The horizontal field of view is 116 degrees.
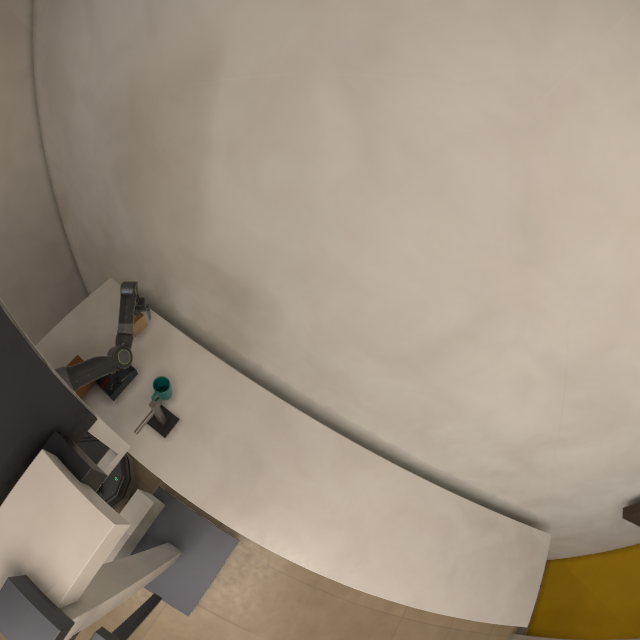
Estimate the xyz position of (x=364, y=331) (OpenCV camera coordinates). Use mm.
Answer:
(139, 36, 977)

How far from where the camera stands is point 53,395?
1.417 ft

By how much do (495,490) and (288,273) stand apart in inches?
58.03

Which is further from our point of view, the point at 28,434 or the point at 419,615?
the point at 419,615

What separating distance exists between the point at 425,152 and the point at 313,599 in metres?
2.41

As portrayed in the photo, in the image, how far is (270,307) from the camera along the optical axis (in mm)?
1118

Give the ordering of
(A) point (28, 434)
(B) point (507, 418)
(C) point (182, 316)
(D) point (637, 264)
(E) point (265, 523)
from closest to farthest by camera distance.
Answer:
(A) point (28, 434) < (D) point (637, 264) < (B) point (507, 418) < (E) point (265, 523) < (C) point (182, 316)

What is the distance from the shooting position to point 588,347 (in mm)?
615

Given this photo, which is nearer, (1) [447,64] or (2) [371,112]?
(1) [447,64]

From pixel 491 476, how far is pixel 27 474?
5.471 feet

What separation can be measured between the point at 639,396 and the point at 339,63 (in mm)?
1207

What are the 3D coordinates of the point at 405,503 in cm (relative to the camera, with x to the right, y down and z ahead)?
(39.8, 85.5, 125.9)

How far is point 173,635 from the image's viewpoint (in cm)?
110.4

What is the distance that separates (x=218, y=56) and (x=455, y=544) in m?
2.07

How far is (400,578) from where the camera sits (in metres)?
1.03

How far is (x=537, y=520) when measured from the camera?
1.34 meters

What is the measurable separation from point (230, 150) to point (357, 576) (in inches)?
63.36

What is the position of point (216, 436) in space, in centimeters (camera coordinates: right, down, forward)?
(-44.3, 49.8, 123.5)

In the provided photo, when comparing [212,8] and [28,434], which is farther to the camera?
[212,8]

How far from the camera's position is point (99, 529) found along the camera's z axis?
1.147ft

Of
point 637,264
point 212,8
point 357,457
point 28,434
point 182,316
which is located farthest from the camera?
point 182,316

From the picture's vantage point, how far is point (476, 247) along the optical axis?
0.63 meters

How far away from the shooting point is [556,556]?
169.0 centimetres
